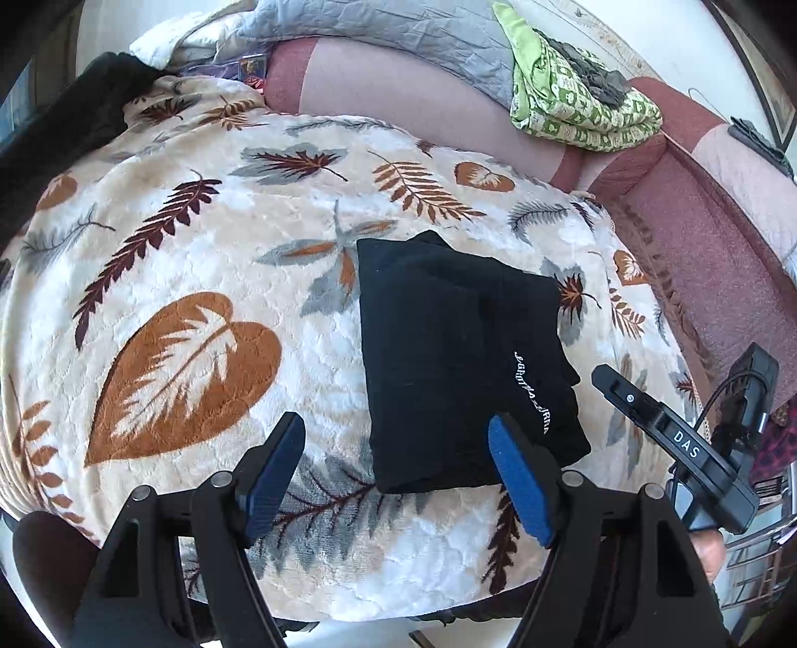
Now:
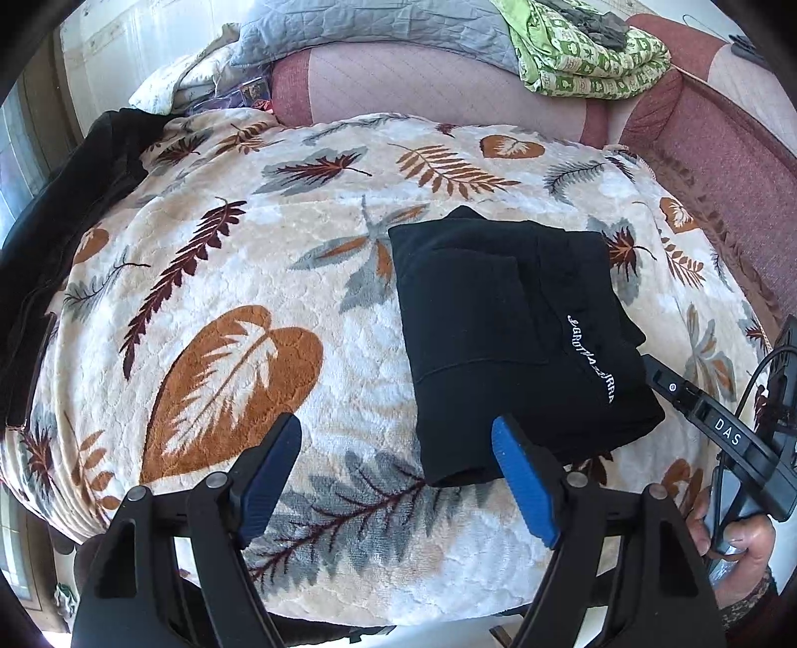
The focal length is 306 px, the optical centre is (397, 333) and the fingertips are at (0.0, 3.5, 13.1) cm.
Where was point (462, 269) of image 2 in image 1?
[428, 295]
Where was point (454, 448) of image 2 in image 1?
[410, 458]
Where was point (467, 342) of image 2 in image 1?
[425, 364]
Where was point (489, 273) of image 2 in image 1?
[453, 303]
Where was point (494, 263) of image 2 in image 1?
[459, 294]
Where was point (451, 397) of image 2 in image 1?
[404, 413]
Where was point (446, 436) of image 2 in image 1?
[402, 446]
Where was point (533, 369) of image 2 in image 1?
[480, 396]
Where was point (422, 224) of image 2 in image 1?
[393, 242]
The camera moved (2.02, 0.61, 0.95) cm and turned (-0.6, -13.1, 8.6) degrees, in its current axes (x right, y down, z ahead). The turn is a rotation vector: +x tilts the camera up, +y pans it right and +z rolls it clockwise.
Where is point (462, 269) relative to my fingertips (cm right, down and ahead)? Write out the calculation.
In image 1: (428, 295)
Lens distortion: too large to triangulate
Estimated depth ~ 17.9 cm
Right of the camera ~ 4.0 cm
Down from the camera ~ -3.9 cm
Offset = (right, down, depth) - fingertips = (4.0, -3.9, 17.9) - (0.0, 3.5, 13.1) = (4.0, -7.4, 4.8) cm
Would closing now pinch that exact spot? no
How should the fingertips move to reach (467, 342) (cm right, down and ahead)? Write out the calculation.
In image 1: (425, 364)
Lens distortion: small
Corrected for the turn = (425, 364) rotated by (0.6, 13.1, -8.6) degrees = (502, 352)
Parallax in x = 502 - 467 = 35 px
Pixels from centre = 502 - 397 = 105 px
Depth = (focal length * move right - pixels from centre * move ahead) / parallax = (306 * 2.02 - 105 * 0.95) / 35 = (618.12 - 99.75) / 35 = 518.37 / 35 = 14.8 cm
Right of the camera = (x - centre x) * depth / focal length = (467 - 397) * 14.8 / 306 = 3.4 cm
Down from the camera = (y - centre y) * depth / focal length = (342 - 333) * 14.8 / 306 = 0.4 cm
Offset = (right, down, depth) - fingertips = (3.4, 0.4, 14.8) - (0.0, 3.5, 13.1) = (3.4, -3.1, 1.7) cm
Would closing now pinch that exact spot? no
